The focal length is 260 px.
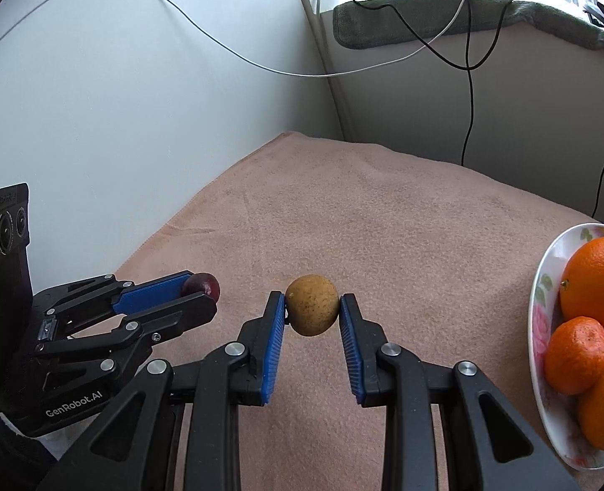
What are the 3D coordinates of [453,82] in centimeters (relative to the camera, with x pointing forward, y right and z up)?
(25.8, 20.9, 22.5)

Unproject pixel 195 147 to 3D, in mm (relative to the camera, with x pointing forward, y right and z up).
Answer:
(311, -146, 131)

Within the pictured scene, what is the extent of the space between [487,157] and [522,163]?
0.192 ft

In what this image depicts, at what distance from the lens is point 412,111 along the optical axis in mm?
345

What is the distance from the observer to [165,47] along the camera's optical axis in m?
0.214

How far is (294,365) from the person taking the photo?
15.9 centimetres

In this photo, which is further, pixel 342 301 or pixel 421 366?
pixel 342 301

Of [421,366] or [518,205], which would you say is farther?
[518,205]

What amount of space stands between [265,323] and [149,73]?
318 millimetres

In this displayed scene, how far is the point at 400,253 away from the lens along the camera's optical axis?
0.620ft

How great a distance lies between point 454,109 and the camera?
287mm

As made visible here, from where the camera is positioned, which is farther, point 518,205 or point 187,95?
point 187,95

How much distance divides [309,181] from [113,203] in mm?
248

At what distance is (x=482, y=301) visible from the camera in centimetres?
13.9

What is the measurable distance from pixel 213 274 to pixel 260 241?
0.185 feet

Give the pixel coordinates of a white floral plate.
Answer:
(539, 305)

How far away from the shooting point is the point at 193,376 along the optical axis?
0.232 feet

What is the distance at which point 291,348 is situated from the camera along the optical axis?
0.168 m
